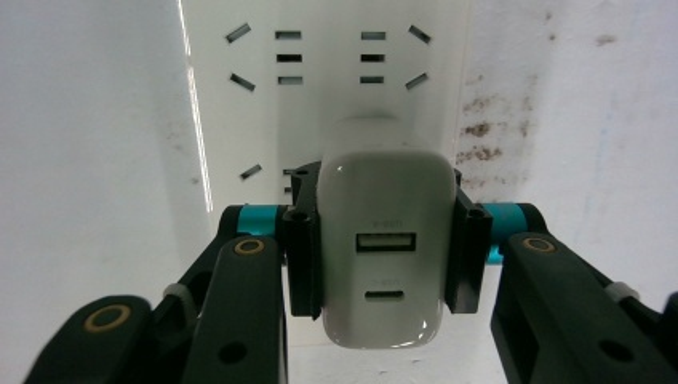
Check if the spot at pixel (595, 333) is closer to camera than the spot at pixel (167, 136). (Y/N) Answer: Y
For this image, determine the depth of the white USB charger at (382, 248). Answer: 3.4 in.
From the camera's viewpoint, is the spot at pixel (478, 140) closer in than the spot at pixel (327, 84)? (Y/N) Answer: N
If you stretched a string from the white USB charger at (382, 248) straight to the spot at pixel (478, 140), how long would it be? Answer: Somewhere around 3.4 in.
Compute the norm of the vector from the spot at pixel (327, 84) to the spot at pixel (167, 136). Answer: Close to 2.8 in.
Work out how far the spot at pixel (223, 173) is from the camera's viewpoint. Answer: 4.5 in from the camera.
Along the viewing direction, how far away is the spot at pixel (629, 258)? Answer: About 7.1 in from the camera.
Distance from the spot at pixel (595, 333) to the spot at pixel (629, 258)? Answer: Roughly 6.7 in.
